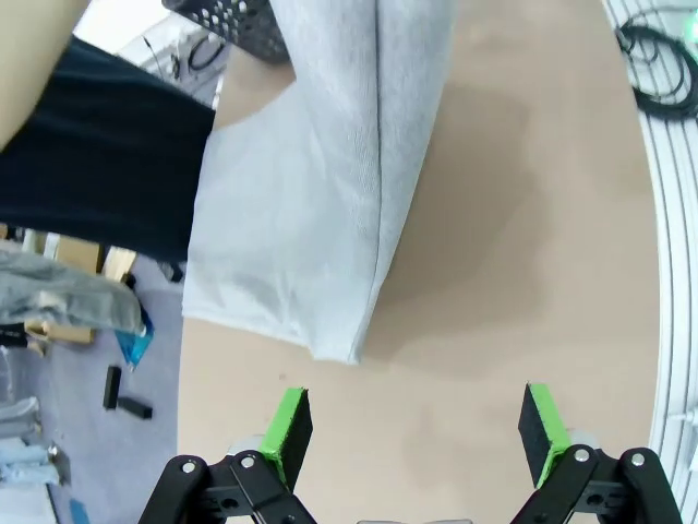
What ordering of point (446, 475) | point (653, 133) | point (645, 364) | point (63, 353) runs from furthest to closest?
point (63, 353) > point (653, 133) > point (446, 475) > point (645, 364)

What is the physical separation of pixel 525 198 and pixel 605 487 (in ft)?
1.086

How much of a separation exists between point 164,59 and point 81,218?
2.621m

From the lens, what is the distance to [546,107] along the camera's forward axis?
1.185 ft

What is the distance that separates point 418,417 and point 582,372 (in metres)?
0.169

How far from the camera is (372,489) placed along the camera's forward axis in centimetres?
38.0

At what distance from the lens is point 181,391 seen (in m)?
0.522

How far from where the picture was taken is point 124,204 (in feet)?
1.633

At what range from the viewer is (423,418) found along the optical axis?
0.373 metres

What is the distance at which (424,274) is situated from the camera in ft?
1.304

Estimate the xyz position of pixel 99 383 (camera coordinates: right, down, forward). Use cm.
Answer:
(-153.0, 72.0, 201.9)

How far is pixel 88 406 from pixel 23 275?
117.0 centimetres

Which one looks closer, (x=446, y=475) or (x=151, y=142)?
(x=446, y=475)

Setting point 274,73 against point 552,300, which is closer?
point 552,300

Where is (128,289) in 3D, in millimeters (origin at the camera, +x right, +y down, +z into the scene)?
(-1137, 119, 1820)

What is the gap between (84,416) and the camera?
207.0 centimetres

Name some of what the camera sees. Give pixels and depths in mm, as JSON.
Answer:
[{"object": "pants", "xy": [317, 209], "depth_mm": 467}]

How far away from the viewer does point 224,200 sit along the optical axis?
53.6 centimetres
